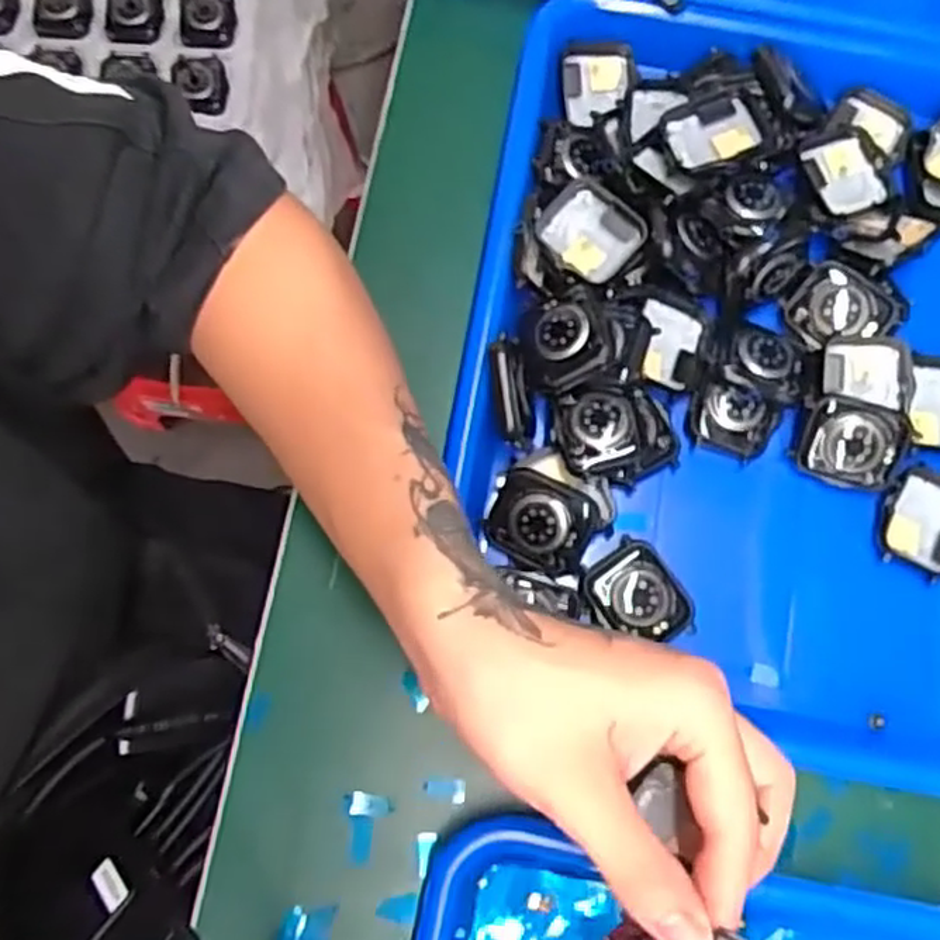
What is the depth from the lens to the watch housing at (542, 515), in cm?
37.5
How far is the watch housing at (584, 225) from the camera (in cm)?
40.2
